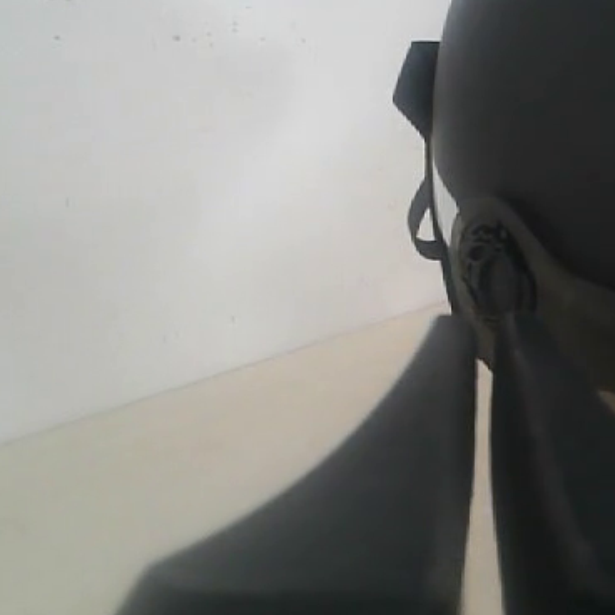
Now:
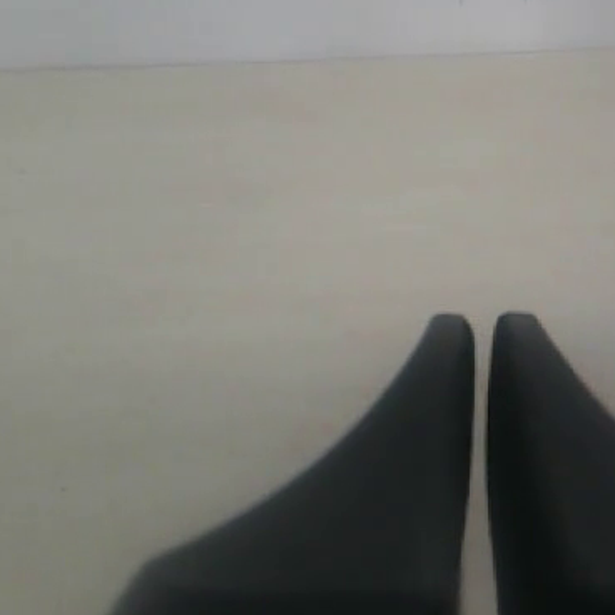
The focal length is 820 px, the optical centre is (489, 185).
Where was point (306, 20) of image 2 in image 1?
[7, 429]
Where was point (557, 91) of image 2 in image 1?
[295, 430]
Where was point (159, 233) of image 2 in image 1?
out of view
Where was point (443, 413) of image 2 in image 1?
on the gripper
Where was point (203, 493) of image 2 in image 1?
out of view
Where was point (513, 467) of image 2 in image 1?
on the gripper
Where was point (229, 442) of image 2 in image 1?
out of view
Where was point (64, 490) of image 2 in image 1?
out of view
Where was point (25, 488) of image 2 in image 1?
out of view
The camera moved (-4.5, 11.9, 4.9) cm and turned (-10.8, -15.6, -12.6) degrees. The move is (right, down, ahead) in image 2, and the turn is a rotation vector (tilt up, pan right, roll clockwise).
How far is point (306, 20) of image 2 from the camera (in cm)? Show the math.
Match in image 1: (7, 429)
Lens distortion: too large to triangulate
Depth ≈ 62.8 cm
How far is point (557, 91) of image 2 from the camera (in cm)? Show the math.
Match in image 1: (295, 430)
Lens distortion: small
Without the rotation = (295, 430) rotated by (10.8, 15.6, 12.6) degrees = (494, 243)
Parallax in y = 243 - 91 = 152 px
Pixels from centre = 243 - 185 = 58 px
Depth = (focal length × move down - pixels from centre × move ahead) / parallax = (820 × 11.9 - 58 × 4.9) / 152 = (9758 - 284.2) / 152 = 9473.8 / 152 = 62.3 cm
